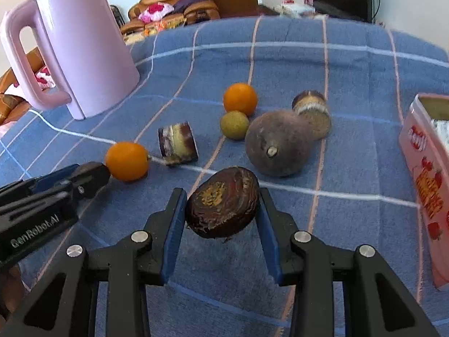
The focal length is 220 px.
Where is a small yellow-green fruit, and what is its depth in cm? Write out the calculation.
Location: (234, 124)
Edges: (228, 139), (238, 112)
Size in pixels = √((238 − 228)² + (139 − 112)²) = 29 px
Real size ≈ 2.6 cm
Distance from the camera = focal length × real size / size in pixels = 220 × 2.6 / 29 = 19.7 cm
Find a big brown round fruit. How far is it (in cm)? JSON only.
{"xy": [278, 142], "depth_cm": 13.9}
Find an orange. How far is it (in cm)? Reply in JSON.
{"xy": [127, 166], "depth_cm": 17.3}
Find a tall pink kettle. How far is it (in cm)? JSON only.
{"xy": [82, 46], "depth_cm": 24.5}
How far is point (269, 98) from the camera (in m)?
0.24
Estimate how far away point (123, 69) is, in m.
0.31
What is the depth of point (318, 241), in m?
0.07
